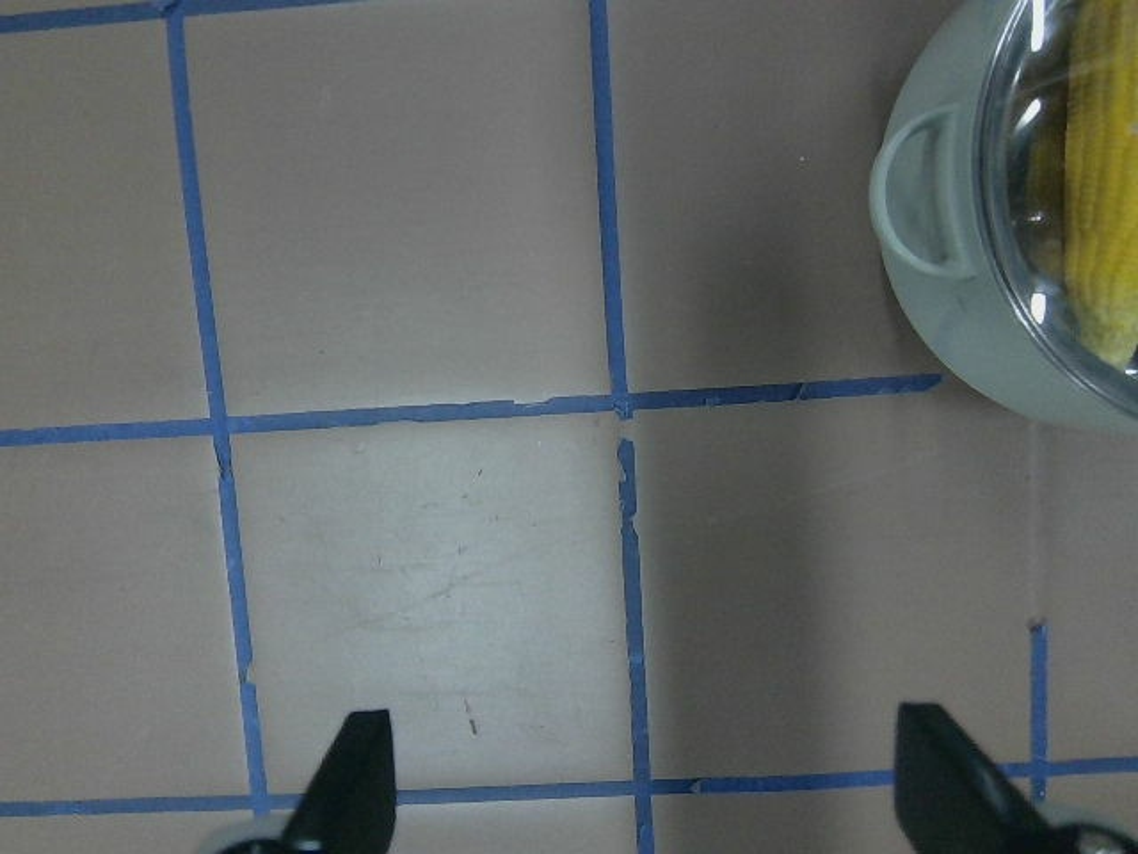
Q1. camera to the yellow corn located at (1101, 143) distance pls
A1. 0.374 m

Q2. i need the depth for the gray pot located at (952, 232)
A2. 0.344 m

